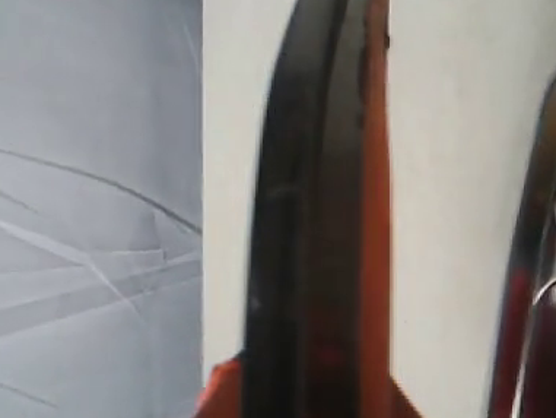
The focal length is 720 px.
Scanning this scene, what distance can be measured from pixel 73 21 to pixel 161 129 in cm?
11.8

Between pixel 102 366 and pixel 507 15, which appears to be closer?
pixel 507 15

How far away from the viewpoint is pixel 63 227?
24.40 inches

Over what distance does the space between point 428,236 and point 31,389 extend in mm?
386

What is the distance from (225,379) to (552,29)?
279mm

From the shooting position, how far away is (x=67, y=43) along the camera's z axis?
618mm

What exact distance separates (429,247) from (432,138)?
0.059 meters

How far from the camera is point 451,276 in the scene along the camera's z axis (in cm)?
37.3

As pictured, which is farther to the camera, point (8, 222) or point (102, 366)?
point (102, 366)

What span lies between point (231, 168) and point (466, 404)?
0.272 m

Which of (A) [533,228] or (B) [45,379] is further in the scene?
(B) [45,379]

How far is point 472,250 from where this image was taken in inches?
14.26

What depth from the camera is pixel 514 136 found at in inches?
13.48

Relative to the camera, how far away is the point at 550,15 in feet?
1.072

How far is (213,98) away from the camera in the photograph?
590 mm

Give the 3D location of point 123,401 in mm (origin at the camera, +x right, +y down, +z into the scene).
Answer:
(-139, 172, 650)

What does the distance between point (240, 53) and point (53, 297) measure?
260 mm

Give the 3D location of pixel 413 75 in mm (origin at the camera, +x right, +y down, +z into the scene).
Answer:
(76, -74, 399)

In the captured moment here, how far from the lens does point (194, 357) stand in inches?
27.14

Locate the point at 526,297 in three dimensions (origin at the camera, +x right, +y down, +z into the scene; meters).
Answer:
(0.094, 0.034, 0.271)

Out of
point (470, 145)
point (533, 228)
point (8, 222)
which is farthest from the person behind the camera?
point (8, 222)

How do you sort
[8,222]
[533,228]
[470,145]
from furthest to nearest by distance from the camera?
[8,222] > [470,145] > [533,228]

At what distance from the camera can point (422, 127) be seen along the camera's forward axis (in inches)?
15.48
